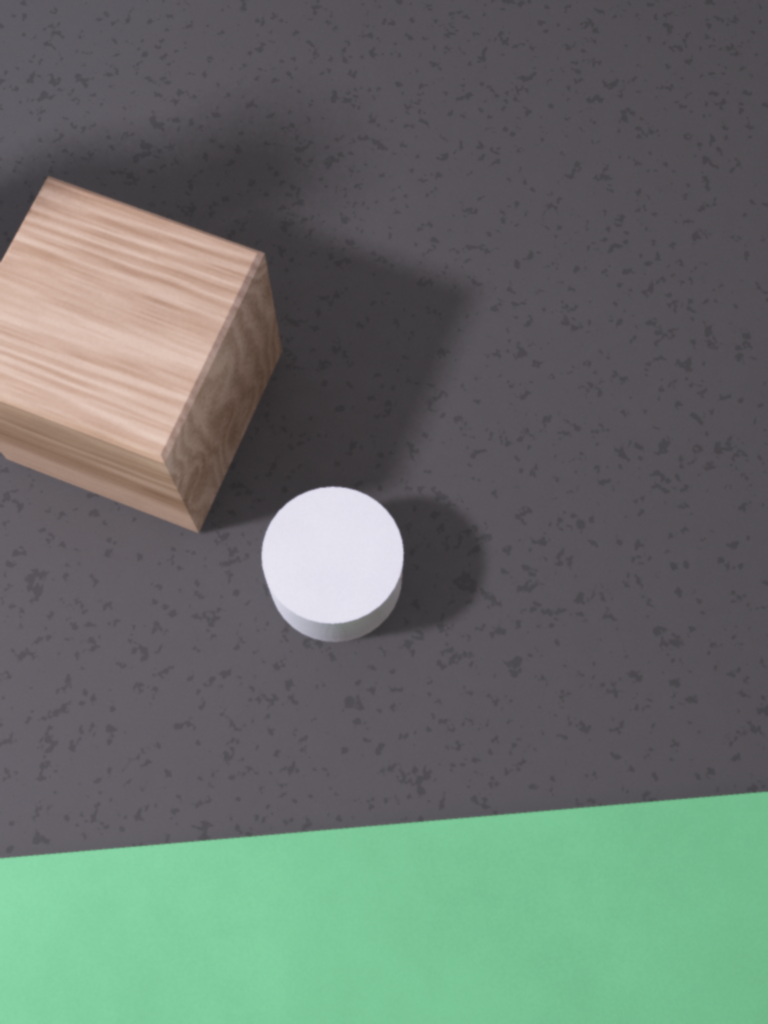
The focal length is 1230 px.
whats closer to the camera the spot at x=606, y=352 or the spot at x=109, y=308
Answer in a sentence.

The spot at x=109, y=308 is nearer the lens.

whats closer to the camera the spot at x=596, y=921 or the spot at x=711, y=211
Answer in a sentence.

The spot at x=596, y=921 is nearer the lens.

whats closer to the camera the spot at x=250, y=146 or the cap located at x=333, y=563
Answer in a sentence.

The cap located at x=333, y=563 is nearer the lens.

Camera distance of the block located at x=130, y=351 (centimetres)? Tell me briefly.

Looks like 29.9 cm.

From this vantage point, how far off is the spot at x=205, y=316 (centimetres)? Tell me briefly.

About 30.2 cm from the camera.

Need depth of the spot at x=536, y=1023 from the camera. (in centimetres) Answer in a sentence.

It's roughly 30.8 cm from the lens.

